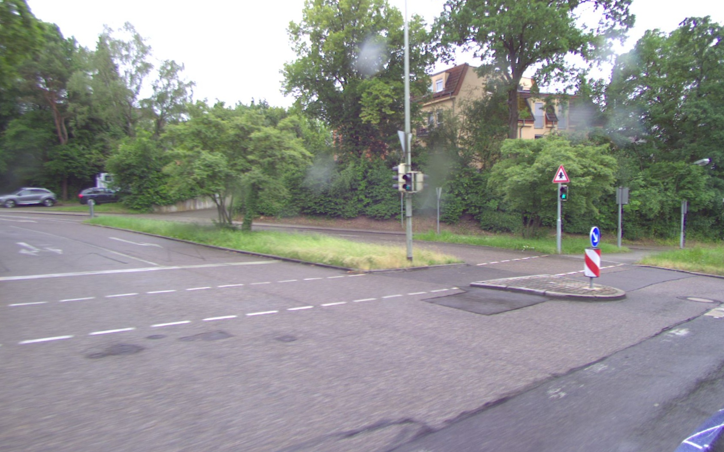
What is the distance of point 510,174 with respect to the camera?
21.5m

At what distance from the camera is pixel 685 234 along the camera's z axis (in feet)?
94.4

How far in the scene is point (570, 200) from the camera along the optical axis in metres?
19.6

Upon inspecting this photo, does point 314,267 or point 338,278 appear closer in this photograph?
point 338,278

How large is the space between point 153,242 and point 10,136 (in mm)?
32896

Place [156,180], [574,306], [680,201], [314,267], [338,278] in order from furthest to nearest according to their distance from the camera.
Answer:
1. [156,180]
2. [680,201]
3. [314,267]
4. [338,278]
5. [574,306]

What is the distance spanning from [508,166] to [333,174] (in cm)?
1655

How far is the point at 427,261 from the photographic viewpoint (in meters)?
13.6

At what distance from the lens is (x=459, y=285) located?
9857mm

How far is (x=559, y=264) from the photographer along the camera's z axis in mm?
14065

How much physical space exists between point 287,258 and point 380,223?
18132 millimetres

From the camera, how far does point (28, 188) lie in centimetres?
3791

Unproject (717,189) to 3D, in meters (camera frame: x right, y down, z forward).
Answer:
(23.84, -2.38, 29.02)

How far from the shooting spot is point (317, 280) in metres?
9.86

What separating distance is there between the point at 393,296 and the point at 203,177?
12879 millimetres

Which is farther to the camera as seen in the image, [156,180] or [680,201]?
[156,180]

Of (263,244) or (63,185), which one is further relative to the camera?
(63,185)

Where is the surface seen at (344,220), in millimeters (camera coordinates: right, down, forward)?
(-1331, -389, 32070)

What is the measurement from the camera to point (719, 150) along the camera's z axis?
1153 inches

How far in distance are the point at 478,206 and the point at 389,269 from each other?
20091 mm

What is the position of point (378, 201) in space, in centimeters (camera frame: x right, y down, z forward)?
(120, -180, 3216)

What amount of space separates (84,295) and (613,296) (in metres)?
10.2

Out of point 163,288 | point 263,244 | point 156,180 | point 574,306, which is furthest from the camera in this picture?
point 156,180
